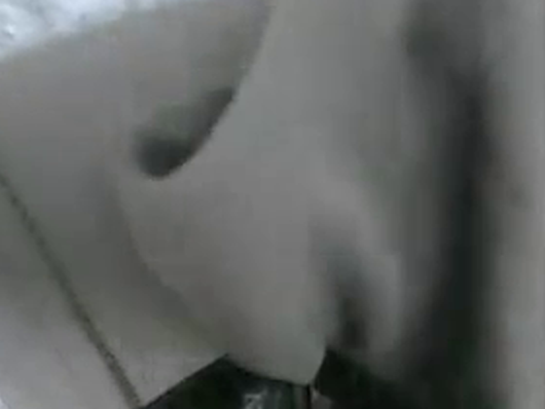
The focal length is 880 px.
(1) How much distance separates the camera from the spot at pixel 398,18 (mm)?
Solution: 103 millimetres.
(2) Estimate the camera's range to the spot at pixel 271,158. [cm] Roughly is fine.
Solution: That's 11 centimetres.
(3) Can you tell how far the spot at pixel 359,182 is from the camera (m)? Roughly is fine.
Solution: Roughly 0.11 metres.
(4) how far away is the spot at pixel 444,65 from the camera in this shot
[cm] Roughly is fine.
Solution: I'd say 11 centimetres.
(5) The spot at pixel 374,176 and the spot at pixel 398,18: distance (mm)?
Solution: Just about 21 millimetres.
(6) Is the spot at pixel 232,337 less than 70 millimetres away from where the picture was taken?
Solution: No.
